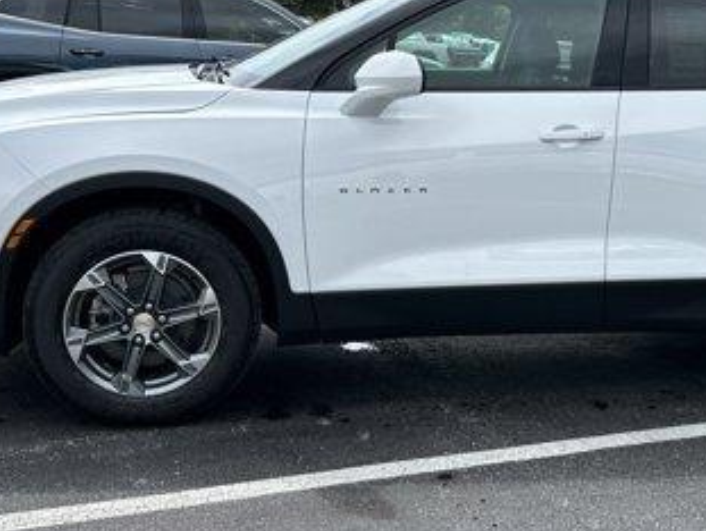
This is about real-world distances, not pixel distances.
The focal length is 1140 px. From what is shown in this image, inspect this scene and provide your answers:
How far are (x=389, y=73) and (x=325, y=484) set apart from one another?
1450mm

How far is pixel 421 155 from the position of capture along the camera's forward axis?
4208 mm

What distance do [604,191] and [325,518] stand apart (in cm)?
162

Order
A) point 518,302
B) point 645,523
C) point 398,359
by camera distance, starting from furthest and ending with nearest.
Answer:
point 398,359, point 518,302, point 645,523

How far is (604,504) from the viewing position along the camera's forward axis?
3.82m

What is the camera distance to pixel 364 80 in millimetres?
4070

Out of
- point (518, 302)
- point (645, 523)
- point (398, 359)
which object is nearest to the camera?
point (645, 523)

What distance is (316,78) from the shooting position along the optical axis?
429 cm

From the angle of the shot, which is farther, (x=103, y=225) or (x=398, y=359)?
(x=398, y=359)

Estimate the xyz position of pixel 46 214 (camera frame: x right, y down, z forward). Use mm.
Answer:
(-1079, -186, 4191)

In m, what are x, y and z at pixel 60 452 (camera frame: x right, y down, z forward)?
(-1.03, 0.66, 4.24)

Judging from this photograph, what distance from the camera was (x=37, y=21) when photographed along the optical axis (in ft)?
31.5

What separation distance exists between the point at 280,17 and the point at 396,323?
6349mm

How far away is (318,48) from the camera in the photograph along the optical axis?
14.3 ft

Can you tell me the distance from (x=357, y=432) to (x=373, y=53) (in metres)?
1.46

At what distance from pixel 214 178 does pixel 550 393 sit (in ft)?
5.83

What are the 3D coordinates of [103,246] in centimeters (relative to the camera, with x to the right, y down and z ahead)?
(-88, -7, 420)

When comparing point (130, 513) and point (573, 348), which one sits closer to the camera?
point (130, 513)

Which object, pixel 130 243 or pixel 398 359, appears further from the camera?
pixel 398 359

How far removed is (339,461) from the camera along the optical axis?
418cm

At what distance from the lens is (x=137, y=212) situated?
4.25m

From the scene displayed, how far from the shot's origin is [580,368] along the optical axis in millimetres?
5283

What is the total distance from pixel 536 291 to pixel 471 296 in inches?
10.2
